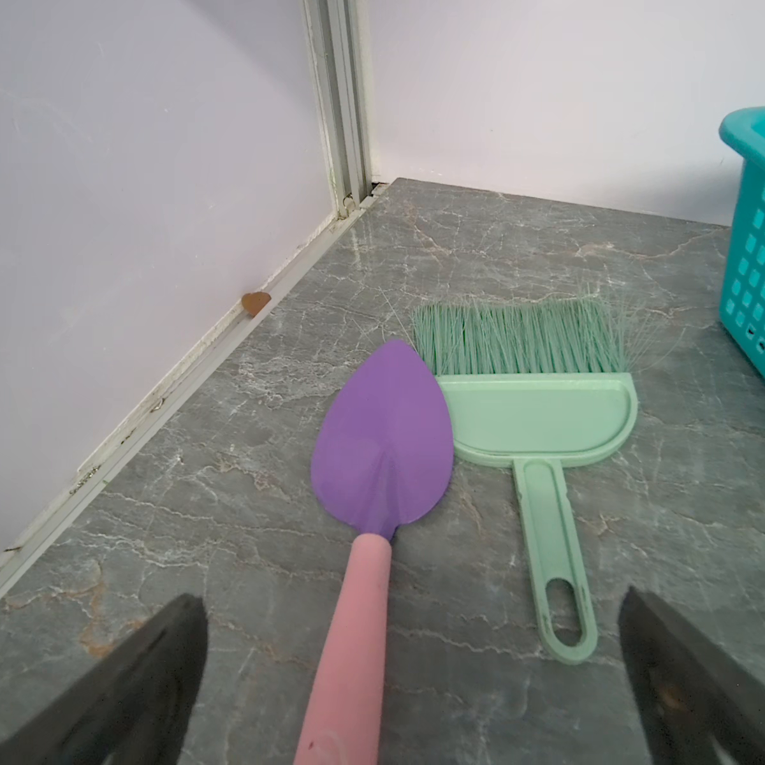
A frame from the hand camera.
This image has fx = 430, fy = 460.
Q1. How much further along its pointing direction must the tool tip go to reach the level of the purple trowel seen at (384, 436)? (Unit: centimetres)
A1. roughly 12.6 centimetres

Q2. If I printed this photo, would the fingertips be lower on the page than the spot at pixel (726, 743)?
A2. no

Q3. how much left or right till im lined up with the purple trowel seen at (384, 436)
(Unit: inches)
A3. left: 0.4 inches

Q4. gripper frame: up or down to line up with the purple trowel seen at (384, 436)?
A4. down

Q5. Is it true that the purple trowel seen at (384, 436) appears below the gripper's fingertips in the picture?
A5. no

